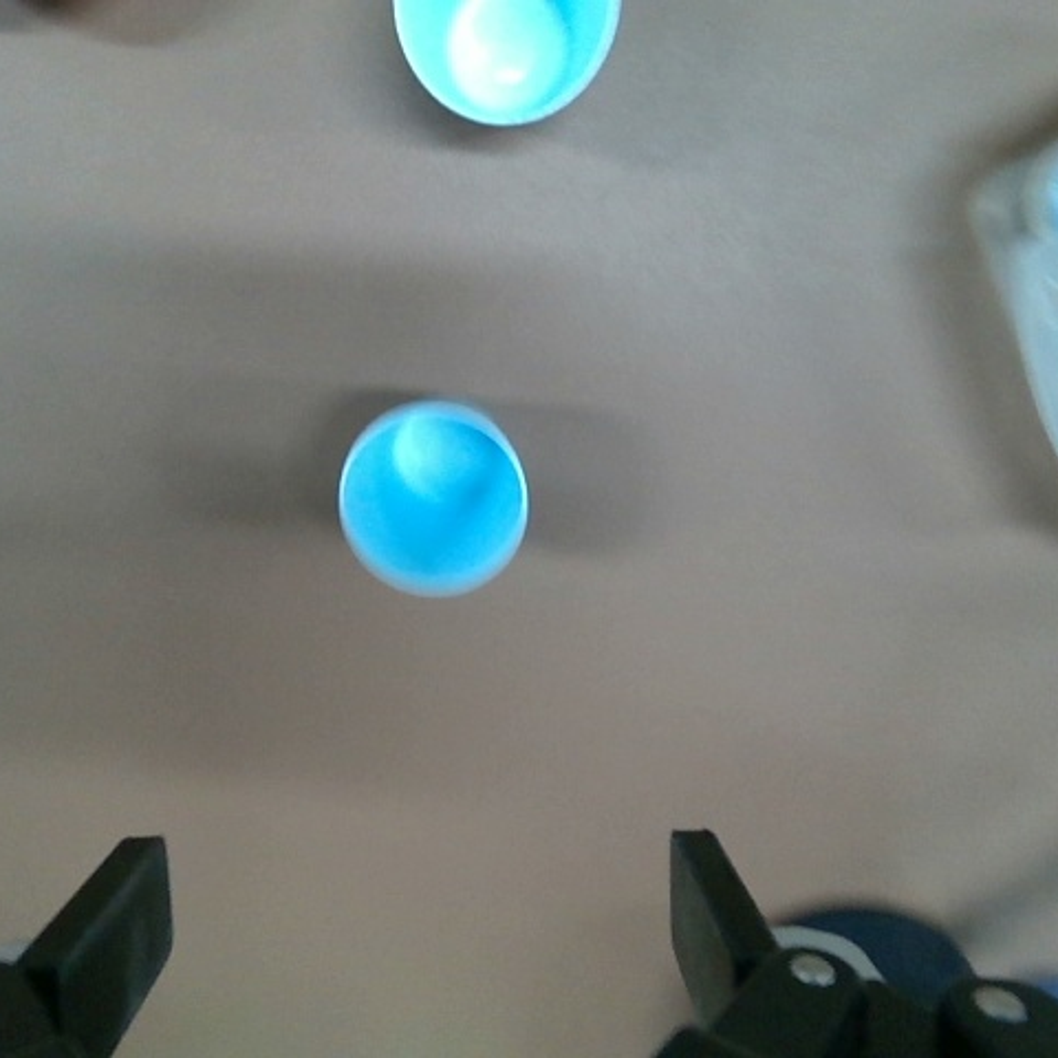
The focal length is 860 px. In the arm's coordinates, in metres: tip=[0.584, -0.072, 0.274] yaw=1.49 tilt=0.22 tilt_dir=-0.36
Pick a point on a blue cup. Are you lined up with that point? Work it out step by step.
Blue cup: pixel (433, 494)
Spot straight below the gripper: (482, 487)
Error right in the image ≈ -0.026 m
Error up in the image ≈ -0.007 m
Image right, in the arm's axes = (cos(yaw), sin(yaw)) = (cos(1.49), sin(1.49)) = (0.081, 0.997)
Image up, in the arm's axes = (-sin(yaw), cos(yaw)) = (-0.997, 0.081)
Move = error right · image right + error up · image up = -0.026 · (0.081, 0.997) + (-0.007) · (-0.997, 0.081) = (0.005, -0.026) m
Target = tip + move = (0.584, -0.072) + (0.005, -0.026) = (0.589, -0.098) m
Distance to move = √(0.005² + (-0.026)²) = 0.026 m
Lined up (within 0.02 m)? 0.026 ≥ 0.02, so no
